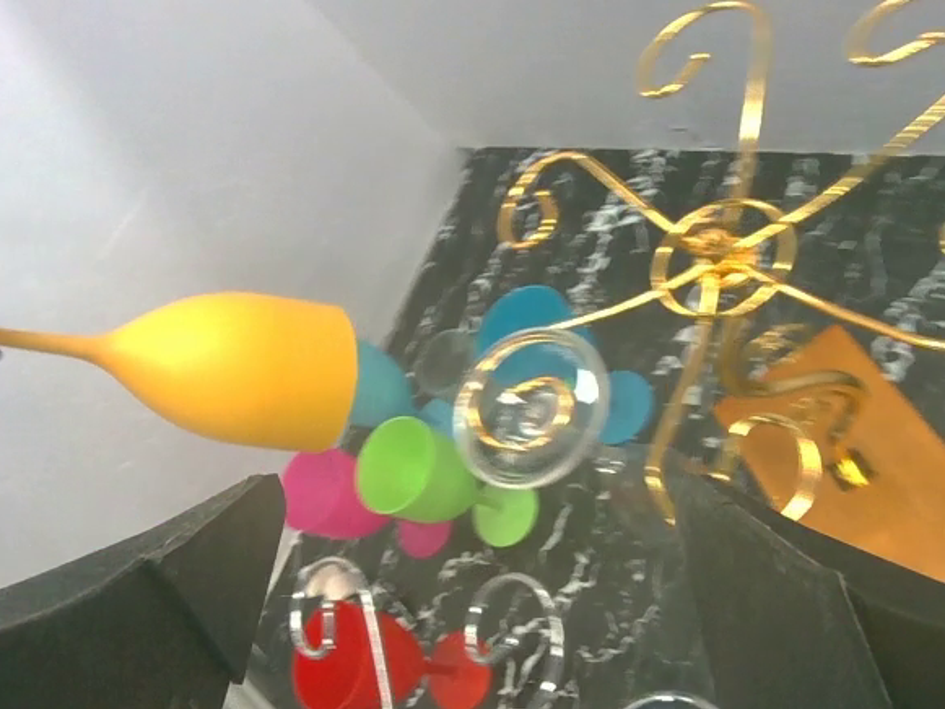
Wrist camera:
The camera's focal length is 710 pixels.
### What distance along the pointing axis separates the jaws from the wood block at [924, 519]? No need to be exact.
6 in

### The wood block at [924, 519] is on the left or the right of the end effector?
right

